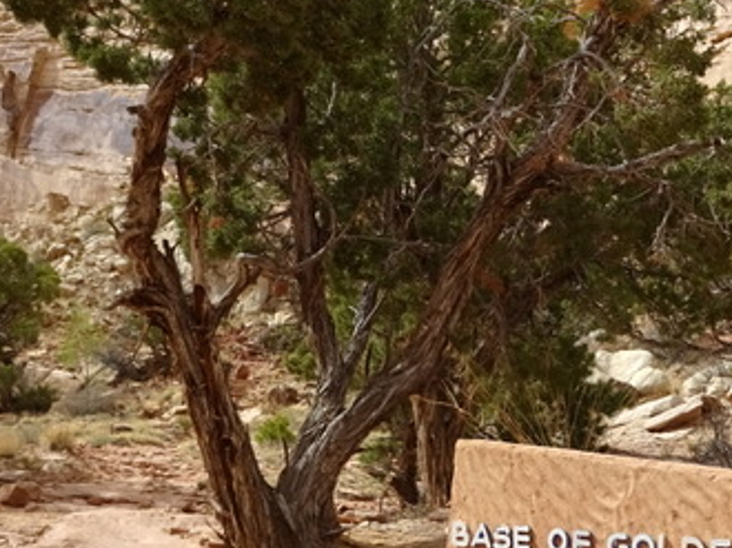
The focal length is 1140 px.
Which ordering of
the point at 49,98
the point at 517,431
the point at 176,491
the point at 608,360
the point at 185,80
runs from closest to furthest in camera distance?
the point at 185,80 → the point at 517,431 → the point at 176,491 → the point at 608,360 → the point at 49,98

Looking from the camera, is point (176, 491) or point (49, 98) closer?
point (176, 491)

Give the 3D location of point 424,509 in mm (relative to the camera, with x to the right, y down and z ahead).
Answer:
(481, 1905, 9131)

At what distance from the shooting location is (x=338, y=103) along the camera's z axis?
319 inches

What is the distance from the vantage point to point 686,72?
8.22 m

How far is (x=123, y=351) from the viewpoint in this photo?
910 inches

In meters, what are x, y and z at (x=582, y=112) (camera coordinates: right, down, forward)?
(1.38, -1.03, 7.28)

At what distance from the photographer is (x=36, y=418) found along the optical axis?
63.9 ft

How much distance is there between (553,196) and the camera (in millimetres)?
8254

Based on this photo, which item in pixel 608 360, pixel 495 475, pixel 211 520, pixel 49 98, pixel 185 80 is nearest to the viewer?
pixel 495 475

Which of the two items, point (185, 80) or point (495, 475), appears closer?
point (495, 475)

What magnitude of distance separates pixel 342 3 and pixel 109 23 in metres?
1.39

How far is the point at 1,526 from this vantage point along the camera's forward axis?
373 inches

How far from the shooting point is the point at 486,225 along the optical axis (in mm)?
7001

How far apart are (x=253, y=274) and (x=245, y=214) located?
6.69 ft

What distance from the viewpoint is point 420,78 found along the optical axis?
830cm

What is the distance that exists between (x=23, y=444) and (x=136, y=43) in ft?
33.8

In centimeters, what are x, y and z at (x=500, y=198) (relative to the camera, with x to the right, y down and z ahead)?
(83, -46, 700)

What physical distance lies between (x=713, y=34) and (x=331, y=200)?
19.7 meters

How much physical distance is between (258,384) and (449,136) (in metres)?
14.2

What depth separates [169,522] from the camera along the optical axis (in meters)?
9.79

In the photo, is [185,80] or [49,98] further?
[49,98]

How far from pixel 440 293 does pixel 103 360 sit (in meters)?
17.0
